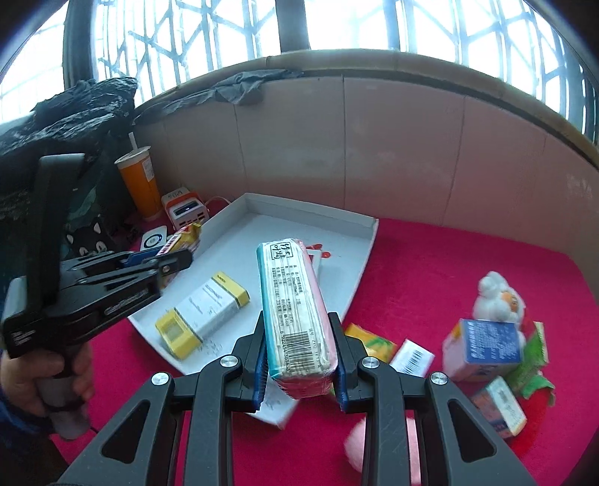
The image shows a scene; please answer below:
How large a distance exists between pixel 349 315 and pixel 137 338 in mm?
283

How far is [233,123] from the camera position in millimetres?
368

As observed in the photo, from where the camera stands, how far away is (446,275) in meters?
0.285

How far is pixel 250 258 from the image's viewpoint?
346 mm

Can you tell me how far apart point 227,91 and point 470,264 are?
1.676ft

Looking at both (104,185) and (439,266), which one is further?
(104,185)

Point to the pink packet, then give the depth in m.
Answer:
(294,314), 0.093 m

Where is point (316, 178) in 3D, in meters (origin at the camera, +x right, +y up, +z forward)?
(0.038, 0.146, 0.401)

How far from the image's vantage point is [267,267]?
11.1 cm

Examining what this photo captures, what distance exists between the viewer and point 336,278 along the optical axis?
0.302m

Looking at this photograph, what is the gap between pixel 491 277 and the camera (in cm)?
19.7

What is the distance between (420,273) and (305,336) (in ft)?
0.899

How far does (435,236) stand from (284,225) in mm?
269

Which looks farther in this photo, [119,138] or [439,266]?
[119,138]

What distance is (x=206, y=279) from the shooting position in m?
0.321

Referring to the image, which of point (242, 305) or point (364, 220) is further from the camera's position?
point (364, 220)

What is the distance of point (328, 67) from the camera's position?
28.4 centimetres

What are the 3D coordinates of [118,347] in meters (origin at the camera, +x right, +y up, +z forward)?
(-0.248, -0.125, 0.235)
